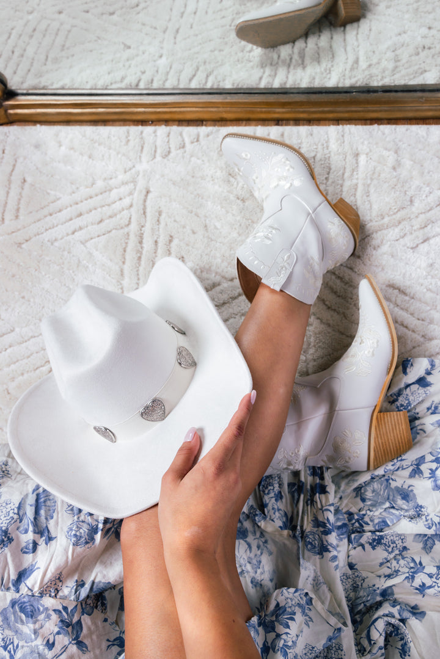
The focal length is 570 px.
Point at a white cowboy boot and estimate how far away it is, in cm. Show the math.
Position in the image: (349, 402)
Edge pixels: (317, 466), (384, 302)
Apparent span = √((384 - 317)² + (466 - 302)²) = 177 px
Real span ≈ 25.4 cm
Distance from the camera = focal length · real span / apparent span = 570 · 25.4 / 177 = 81.8 cm
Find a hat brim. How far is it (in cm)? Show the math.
Position in the image: (150, 451)
Edge pixels: (51, 491), (223, 325)
Apparent span = √((223 - 51)² + (491 - 325)²) = 239 px
Real span ≈ 30.9 cm
Distance from the camera = focal length · real span / apparent span = 570 · 30.9 / 239 = 73.7 cm
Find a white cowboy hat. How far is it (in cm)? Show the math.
Position in the image: (126, 391)
Edge pixels: (49, 490), (204, 292)
Apparent span = √((204 - 49)² + (490 - 292)²) = 251 px
Real span ≈ 31.7 cm
Distance from the camera = focal length · real span / apparent span = 570 · 31.7 / 251 = 72.0 cm
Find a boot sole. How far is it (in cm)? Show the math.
Position in the image: (387, 422)
Edge pixels: (370, 275), (388, 460)
Apparent span = √((388 - 370)² + (460 - 275)²) = 186 px
Real span ≈ 25.8 cm
Distance from the camera = focal length · real span / apparent span = 570 · 25.8 / 186 = 79.1 cm
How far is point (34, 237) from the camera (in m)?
1.04
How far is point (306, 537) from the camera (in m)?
0.75
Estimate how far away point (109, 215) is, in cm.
102.7
